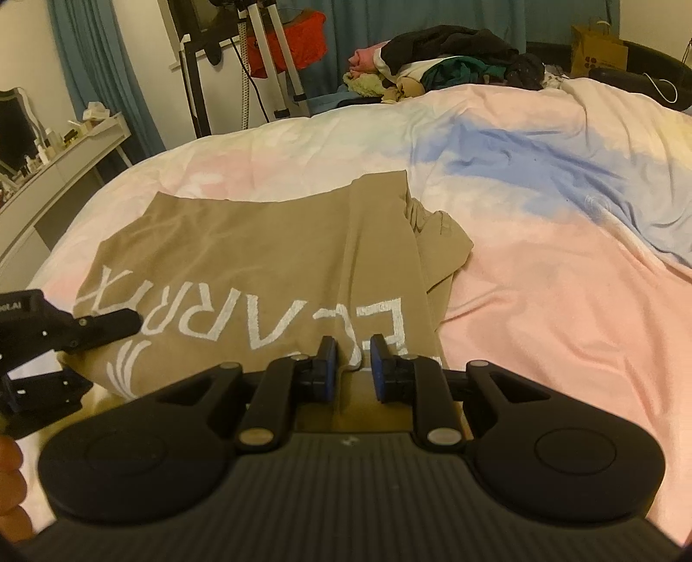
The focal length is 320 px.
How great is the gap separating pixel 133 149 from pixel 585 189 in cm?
205.6

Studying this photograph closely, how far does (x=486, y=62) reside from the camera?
89.1 cm

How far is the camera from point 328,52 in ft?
3.990

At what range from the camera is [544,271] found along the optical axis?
197 mm

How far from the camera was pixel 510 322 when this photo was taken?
6.90 inches

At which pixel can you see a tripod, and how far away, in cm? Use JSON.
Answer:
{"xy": [269, 63], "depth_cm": 85.1}

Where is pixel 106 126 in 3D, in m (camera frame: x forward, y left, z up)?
(1.200, 1.282, 0.745)

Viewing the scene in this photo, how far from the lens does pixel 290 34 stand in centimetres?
91.5

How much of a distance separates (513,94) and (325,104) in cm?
92.7

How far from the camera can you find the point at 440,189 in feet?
0.952

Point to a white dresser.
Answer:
(65, 160)

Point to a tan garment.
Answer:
[260, 251]

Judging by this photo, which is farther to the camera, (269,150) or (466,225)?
(269,150)

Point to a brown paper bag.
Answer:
(599, 48)

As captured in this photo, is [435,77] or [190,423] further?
[435,77]

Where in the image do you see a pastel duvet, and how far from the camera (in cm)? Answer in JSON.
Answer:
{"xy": [541, 260], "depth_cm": 20.4}

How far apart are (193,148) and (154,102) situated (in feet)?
4.790

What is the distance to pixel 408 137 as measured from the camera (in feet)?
1.238

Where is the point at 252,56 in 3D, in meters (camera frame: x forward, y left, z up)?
(0.902, 0.339, 0.734)

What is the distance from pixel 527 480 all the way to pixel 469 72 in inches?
45.91

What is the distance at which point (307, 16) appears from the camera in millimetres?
871

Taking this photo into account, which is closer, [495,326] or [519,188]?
[495,326]
